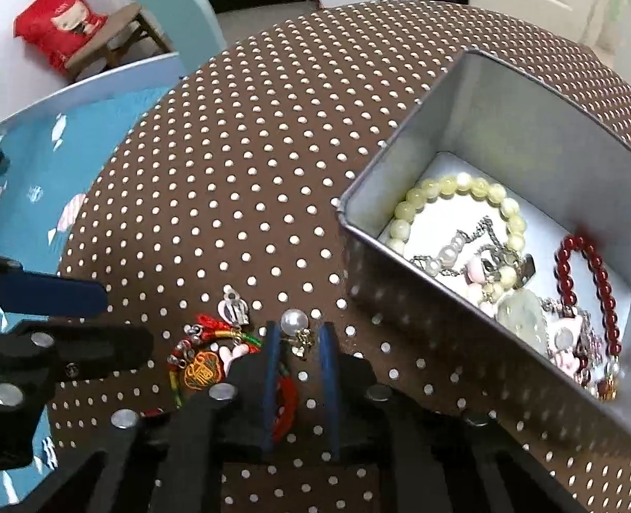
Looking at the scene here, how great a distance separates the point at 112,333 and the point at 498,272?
15.3 centimetres

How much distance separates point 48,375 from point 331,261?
4.58 inches

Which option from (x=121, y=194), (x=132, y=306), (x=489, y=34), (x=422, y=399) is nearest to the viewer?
(x=422, y=399)

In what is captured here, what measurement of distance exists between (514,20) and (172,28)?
578mm

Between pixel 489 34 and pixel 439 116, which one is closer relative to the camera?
pixel 439 116

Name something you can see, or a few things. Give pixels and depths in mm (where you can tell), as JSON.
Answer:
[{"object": "yellow bead bracelet", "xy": [454, 186]}, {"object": "metal tin", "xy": [402, 146]}, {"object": "pink clip earring", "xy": [231, 305], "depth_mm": 134}, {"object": "red bag", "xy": [56, 28]}, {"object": "pearl earring", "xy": [293, 321], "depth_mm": 128}]

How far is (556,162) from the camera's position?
107 millimetres

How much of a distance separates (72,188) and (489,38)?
30.87 inches

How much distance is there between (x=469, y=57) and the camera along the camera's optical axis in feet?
0.30

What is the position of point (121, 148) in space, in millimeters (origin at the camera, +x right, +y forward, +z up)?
(-137, 188, 77)

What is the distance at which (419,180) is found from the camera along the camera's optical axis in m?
0.14

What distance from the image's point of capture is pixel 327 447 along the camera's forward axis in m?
0.11

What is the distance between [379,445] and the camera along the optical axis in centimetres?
6.4

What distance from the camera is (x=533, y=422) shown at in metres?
0.10

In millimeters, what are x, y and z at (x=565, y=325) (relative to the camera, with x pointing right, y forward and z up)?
(112, 108, -31)

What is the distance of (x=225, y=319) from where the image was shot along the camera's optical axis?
0.13m

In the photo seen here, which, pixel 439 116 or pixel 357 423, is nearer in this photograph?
pixel 357 423

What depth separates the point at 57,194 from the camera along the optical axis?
562mm
